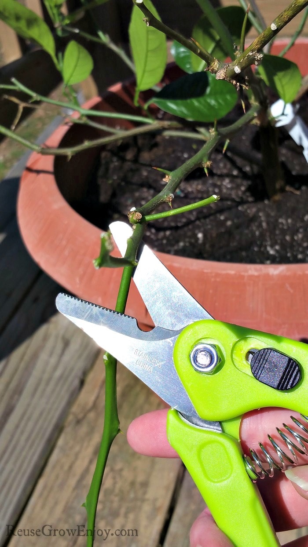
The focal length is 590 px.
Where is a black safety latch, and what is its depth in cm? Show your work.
Position in the image: (274, 369)
Opposite edges: (251, 356), (298, 381)
Span in the image = sqrt((298 - 251)**2 + (381 - 356)**2) = 53 px
Physical span ~ 2.1 cm
Depth = focal length * physical span / span in the image = 590 * 2.1 / 53 = 23.4 cm
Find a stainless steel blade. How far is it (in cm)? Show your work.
Position in the image: (132, 348)
Opposite edges: (61, 293), (197, 414)
Span in the image = sqrt((197 - 61)**2 + (414 - 293)**2) = 182 px
Physical span ~ 7.4 cm
Depth = focal length * physical span / span in the image = 590 * 7.4 / 182 = 24.0 cm
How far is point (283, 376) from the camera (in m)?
0.229
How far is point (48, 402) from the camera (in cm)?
35.1
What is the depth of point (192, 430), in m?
0.241
